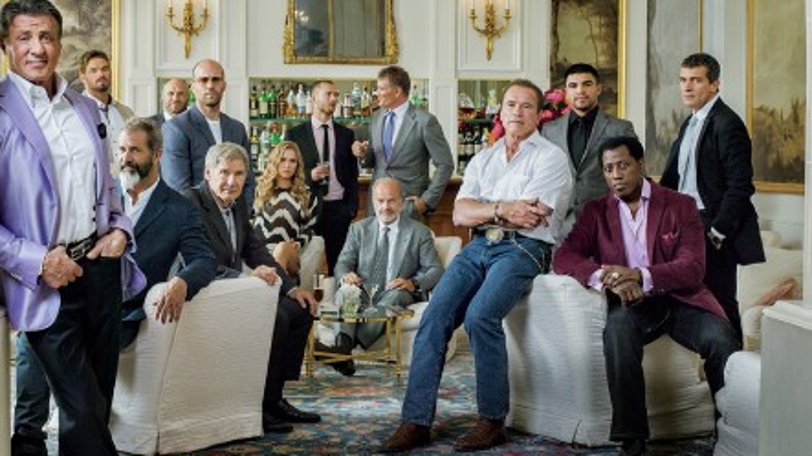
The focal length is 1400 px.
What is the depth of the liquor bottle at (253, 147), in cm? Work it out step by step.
Edge pixels: (253, 125), (255, 164)
Actual size ≈ 35.7 cm
Size in the image = √((255 − 253)² + (164 − 125)²) = 39 px
Distance = focal length × actual size ÷ size in the image = 1400 × 35.7 ÷ 39 = 1281.5 cm
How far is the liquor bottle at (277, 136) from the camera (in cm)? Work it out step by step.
Edge pixels: (276, 121), (274, 147)
Actual size ≈ 23.0 cm
Size in the image = √((276 − 274)² + (147 − 121)²) = 26 px
Distance = focal length × actual size ÷ size in the image = 1400 × 23.0 ÷ 26 = 1238.5 cm
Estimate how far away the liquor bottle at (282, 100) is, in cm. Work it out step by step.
Edge pixels: (281, 88), (281, 117)
Actual size ≈ 27.5 cm
Size in the image = 117 − 88 = 29 px
Distance = focal length × actual size ÷ size in the image = 1400 × 27.5 ÷ 29 = 1327.6 cm
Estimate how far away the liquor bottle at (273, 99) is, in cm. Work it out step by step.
Edge pixels: (273, 85), (272, 117)
Actual size ≈ 30.2 cm
Size in the image = √((273 − 272)² + (117 − 85)²) = 32 px
Distance = focal length × actual size ÷ size in the image = 1400 × 30.2 ÷ 32 = 1321.2 cm
